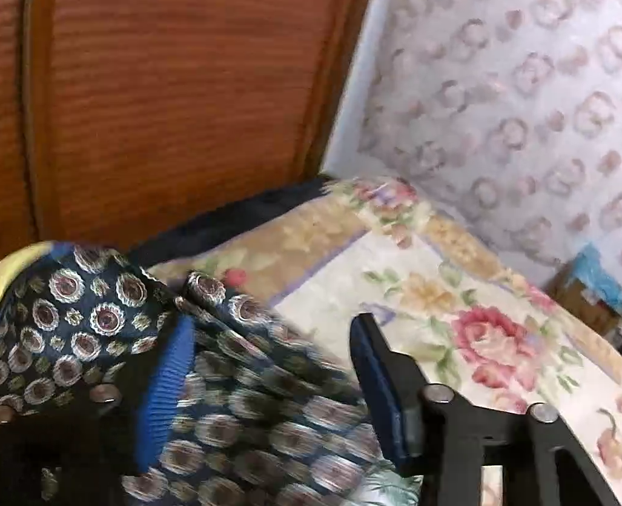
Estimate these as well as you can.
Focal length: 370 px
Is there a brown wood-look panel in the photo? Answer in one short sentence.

Yes, there is a brown wood-look panel at the upper left.

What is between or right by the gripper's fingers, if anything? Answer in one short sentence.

A dark fabric with a pattern of round medallions is between the gripper's fingers.

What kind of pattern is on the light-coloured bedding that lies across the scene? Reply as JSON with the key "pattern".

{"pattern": "floral"}

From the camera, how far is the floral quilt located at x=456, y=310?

about 69.2 cm

